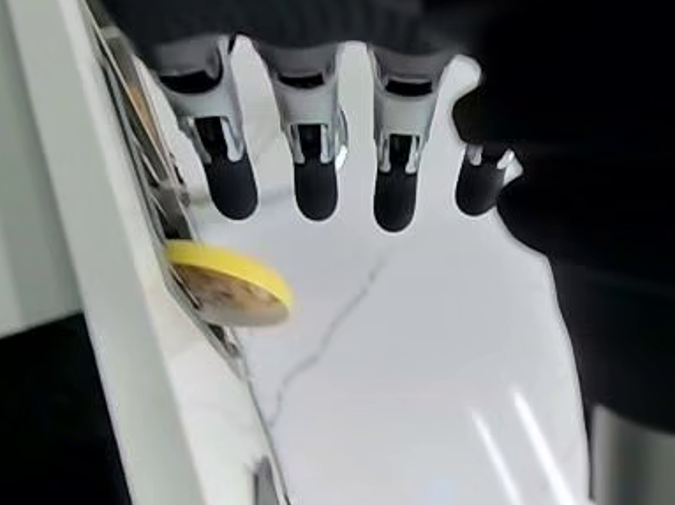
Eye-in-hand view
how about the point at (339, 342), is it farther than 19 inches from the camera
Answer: Yep
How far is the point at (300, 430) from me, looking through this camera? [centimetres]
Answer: 86.4 centimetres
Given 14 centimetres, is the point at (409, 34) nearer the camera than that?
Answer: Yep
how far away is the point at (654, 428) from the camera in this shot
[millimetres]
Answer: 74 millimetres
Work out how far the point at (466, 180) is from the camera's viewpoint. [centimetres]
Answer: 16.1 centimetres
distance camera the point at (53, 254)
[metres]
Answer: 0.439 metres
